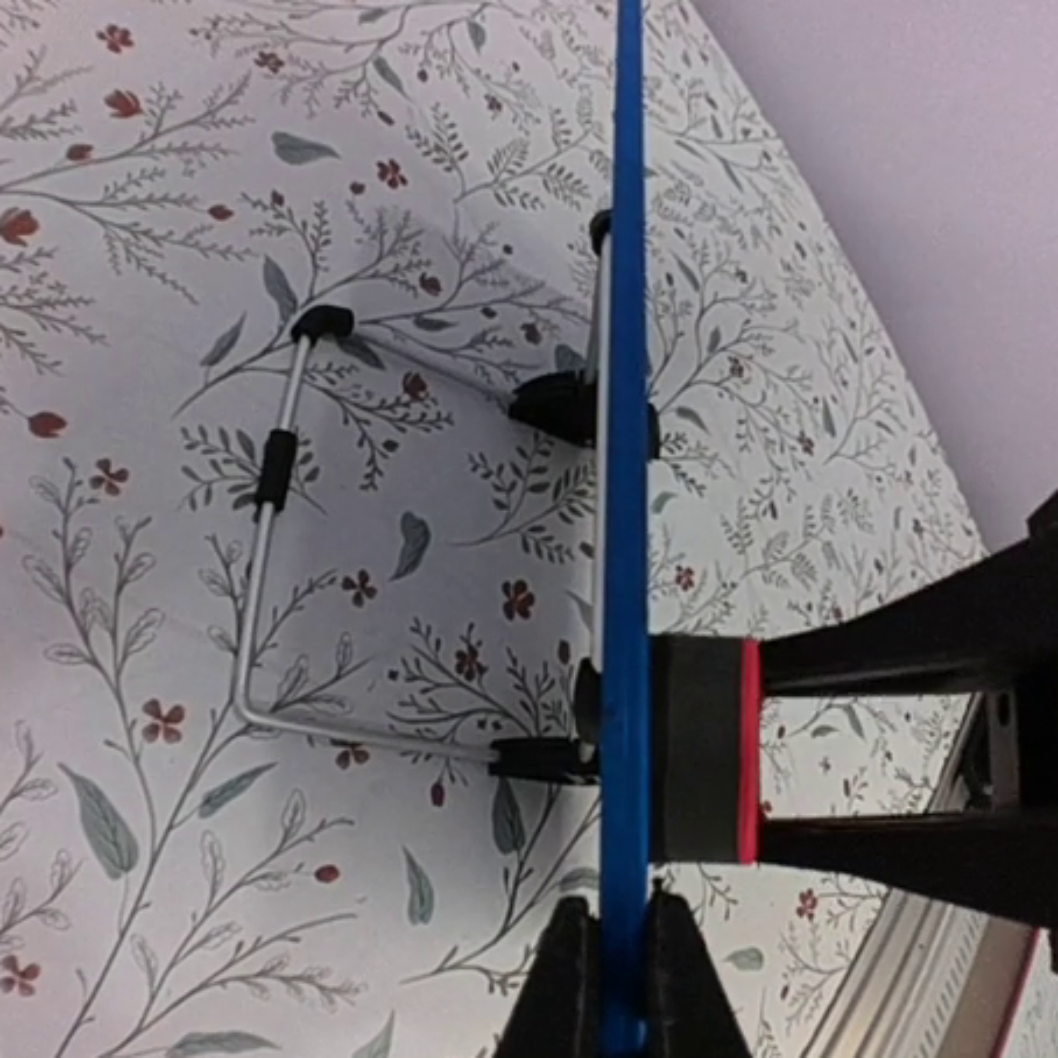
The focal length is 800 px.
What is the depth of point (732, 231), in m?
0.55
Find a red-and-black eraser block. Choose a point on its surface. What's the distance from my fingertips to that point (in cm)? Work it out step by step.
Where the fingertips would meet: at (619, 925), depth ~ 9.4 cm
Red-and-black eraser block: at (704, 679), depth ~ 12.2 cm
Ahead = object depth - fingertip depth = 12.2 - 9.4 = 2.8 cm
Right of the fingertips ~ 1.3 cm
Down from the fingertips ~ -2.7 cm
Total distance = sqrt(ahead**2 + right**2 + down**2) = sqrt(2.8**2 + 1.3**2 + (-2.7)**2) = 4.1 cm
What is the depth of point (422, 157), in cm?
34.5
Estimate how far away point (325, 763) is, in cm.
23.2
